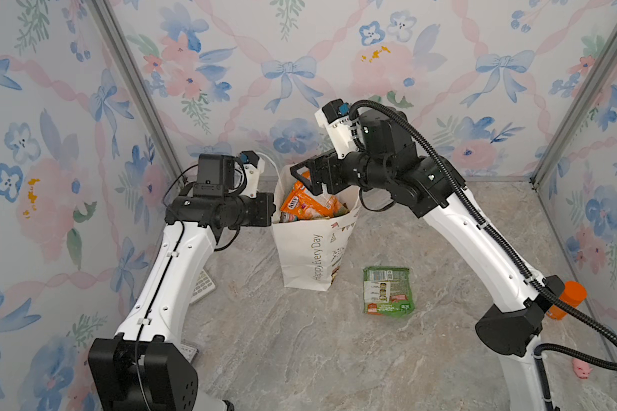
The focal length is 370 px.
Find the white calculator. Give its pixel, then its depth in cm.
(204, 285), 97.2 cm
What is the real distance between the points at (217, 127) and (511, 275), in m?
0.926
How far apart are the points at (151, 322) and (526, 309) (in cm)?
47.0
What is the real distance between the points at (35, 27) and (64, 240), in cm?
39.0
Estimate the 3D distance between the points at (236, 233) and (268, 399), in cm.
38.1
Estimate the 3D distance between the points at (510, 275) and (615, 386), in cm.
59.1
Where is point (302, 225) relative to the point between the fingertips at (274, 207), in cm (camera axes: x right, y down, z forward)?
6.5, 4.0, -3.1
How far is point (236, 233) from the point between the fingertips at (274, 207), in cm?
13.4
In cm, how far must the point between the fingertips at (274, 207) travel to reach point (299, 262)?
15.3
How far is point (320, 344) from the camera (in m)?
0.888
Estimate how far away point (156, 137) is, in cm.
108.8
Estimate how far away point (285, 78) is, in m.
1.005
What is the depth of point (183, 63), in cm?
96.0
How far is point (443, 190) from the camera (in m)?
0.514
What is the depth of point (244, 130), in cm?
112.4
